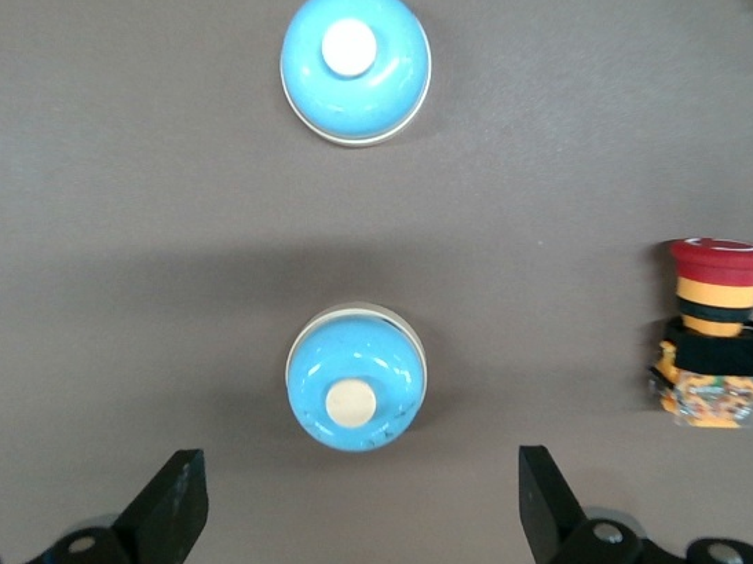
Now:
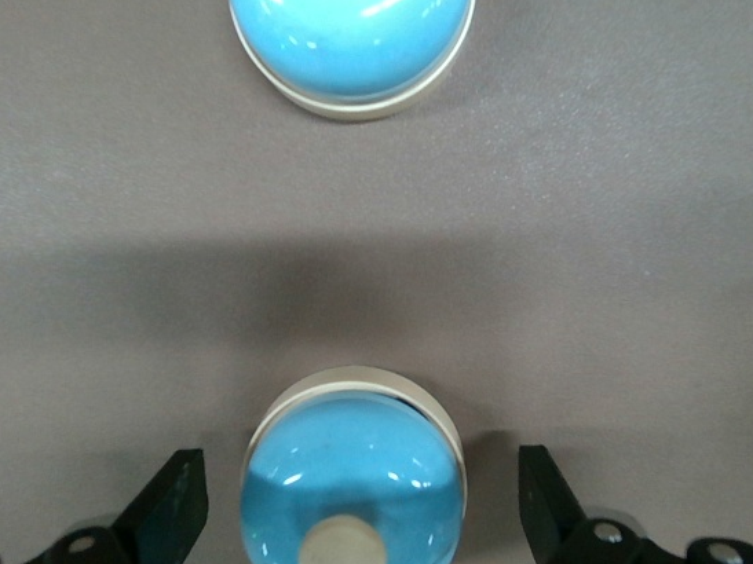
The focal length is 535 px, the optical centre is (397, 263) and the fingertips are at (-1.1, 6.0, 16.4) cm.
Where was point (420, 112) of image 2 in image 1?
[398, 140]
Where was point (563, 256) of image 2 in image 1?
[488, 232]
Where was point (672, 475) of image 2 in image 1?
[557, 371]
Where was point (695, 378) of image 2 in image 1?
[571, 310]
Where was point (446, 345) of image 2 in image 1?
[414, 290]
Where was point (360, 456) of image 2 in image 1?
[361, 349]
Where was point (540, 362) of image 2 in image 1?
[473, 300]
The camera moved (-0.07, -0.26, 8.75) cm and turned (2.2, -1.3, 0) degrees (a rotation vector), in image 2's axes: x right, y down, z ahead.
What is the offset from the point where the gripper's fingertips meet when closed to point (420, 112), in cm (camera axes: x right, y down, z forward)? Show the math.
Match in image 1: (398, 140)
Lens distortion: small
Corrected for the turn = (398, 140) rotated by (-2.2, 1.3, 0) degrees = (410, 161)
Shift in y = 161 - 112 = 49 px
Pixels from centre = 161 - 263 = -102 px
Depth = (focal length · move down - pixels from centre · move ahead) / shift = (535 · (-0.26) - (-102) · 8.75) / 49 = (-139.1 - (-892.5)) / 49 = 753.4 / 49 = 15.4 cm
Right of the camera = (x - centre x) · depth / focal length = (420 - 397) · 15.4 / 535 = 0.7 cm
Down from the camera = (y - centre y) · depth / focal length = (112 - 263) · 15.4 / 535 = -4.3 cm
From the fingertips = (right, down, depth) - fingertips = (0.7, -4.3, 15.4) - (-1.1, 6.0, 16.4) = (1.8, -10.3, -1.0) cm
Is that point where the fingertips would close? no
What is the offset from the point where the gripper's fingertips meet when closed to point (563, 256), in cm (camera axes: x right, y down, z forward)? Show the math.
Match in image 1: (488, 232)
Lens distortion: small
Corrected for the turn = (488, 232) rotated by (-2.2, 1.3, 0) degrees = (500, 252)
Shift in x = 500 - 563 = -63 px
Pixels from centre = 500 - 397 = 103 px
Depth = (focal length · move right - pixels from centre · move ahead) / shift = (535 · (-0.07) - 103 · 8.75) / (-63) = (-37.45 - 901.25) / (-63) = -938.7 / (-63) = 14.9 cm
Right of the camera = (x - centre x) · depth / focal length = (563 - 397) · 14.9 / 535 = 4.6 cm
Down from the camera = (y - centre y) · depth / focal length = (256 - 263) · 14.9 / 535 = -0.2 cm
From the fingertips = (right, down, depth) - fingertips = (4.6, -0.2, 14.9) - (-1.1, 6.0, 16.4) = (5.7, -6.2, -1.5) cm
Is that point where the fingertips would close? no
